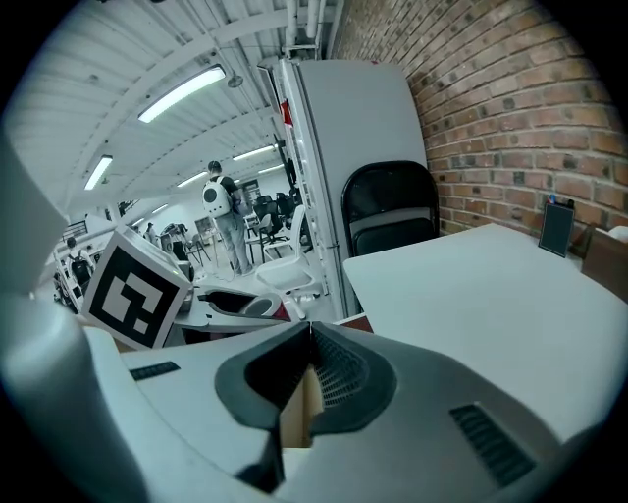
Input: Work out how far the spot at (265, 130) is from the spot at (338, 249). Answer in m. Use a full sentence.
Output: Taking depth into account, the spot at (265, 130) and the spot at (338, 249) are 3.546 metres apart.
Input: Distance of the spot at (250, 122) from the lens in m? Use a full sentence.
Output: The camera is separated from the spot at (250, 122) by 2.269 metres.
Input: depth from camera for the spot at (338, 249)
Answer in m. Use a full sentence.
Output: The range from the camera to the spot at (338, 249) is 0.628 metres.
